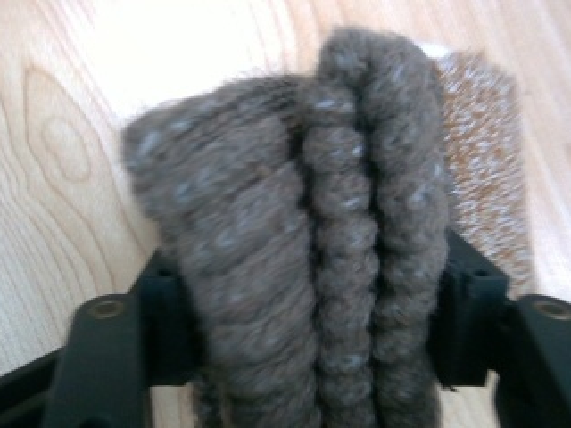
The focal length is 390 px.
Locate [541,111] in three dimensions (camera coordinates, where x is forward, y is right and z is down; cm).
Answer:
(20.9, 13.6, -5.4)

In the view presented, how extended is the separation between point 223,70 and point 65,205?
80mm

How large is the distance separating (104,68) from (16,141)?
0.133 ft

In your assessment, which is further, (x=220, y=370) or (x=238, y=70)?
(x=238, y=70)

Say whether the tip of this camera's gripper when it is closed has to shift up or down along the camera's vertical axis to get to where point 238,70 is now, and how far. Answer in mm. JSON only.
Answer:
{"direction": "up", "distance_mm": 66}

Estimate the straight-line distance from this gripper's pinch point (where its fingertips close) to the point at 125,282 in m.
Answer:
0.067

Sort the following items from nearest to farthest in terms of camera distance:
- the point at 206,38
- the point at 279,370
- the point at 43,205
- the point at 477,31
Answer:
the point at 279,370
the point at 43,205
the point at 206,38
the point at 477,31

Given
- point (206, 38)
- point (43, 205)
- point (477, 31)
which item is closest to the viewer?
point (43, 205)

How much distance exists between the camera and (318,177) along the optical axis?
7.6cm

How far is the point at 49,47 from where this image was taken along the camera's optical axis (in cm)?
13.7

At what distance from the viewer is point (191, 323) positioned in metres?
0.077

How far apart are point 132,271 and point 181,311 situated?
0.070 m

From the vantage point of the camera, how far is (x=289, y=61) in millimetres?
167

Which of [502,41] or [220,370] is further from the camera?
[502,41]

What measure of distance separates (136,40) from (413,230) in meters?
0.130

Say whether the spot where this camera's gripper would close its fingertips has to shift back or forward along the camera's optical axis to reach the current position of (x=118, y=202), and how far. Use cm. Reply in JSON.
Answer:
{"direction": "forward", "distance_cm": 2.5}

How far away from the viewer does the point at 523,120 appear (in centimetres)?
20.4

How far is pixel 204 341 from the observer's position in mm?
76

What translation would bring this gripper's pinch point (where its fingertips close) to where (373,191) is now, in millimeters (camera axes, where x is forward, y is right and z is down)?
(-35, 12, -11)

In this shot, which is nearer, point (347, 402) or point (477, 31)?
point (347, 402)

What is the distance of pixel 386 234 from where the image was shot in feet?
0.255

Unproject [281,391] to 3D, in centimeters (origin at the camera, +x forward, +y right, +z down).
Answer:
(7.5, -0.1, 3.4)

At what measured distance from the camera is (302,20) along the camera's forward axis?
172 mm

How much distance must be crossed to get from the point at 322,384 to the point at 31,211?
0.368 ft

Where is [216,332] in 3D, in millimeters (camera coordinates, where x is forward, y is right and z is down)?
(73, -13, 23)

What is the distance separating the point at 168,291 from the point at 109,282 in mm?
71

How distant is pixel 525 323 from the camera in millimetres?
66
